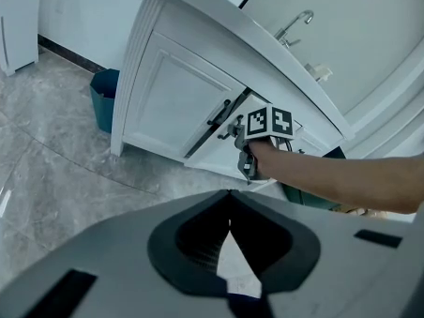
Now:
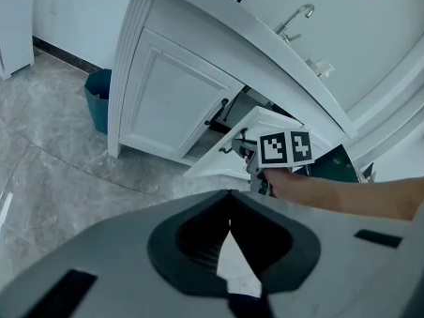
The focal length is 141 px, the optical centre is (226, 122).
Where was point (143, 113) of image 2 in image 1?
[147, 112]
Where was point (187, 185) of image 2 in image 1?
[187, 184]
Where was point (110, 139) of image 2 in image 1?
[113, 137]
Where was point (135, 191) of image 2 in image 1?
[136, 190]
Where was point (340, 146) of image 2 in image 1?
[338, 149]
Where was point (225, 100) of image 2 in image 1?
[227, 101]
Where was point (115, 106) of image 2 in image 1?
[121, 105]
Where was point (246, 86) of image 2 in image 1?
[247, 88]
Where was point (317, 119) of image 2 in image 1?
[314, 121]
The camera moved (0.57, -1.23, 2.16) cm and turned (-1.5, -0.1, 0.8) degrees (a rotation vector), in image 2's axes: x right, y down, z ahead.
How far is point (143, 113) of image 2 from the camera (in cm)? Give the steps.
Match in image 1: (147, 112)
Lens distortion: too large to triangulate
Depth by eye ≈ 43.3 cm
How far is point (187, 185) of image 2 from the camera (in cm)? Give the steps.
Match in image 1: (187, 184)
Lens distortion: small
Corrected for the turn = (187, 184) rotated by (1.5, 0.1, -0.8) degrees = (189, 180)
Disparity in y = 180 − 185 = -5 px, too small to triangulate
Depth by eye ≈ 76.5 cm
